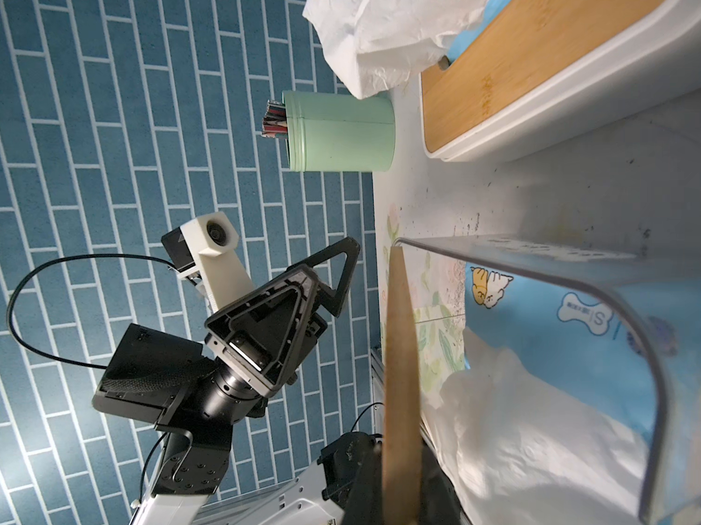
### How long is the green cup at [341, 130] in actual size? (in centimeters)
15.4

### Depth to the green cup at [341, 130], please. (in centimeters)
44.6

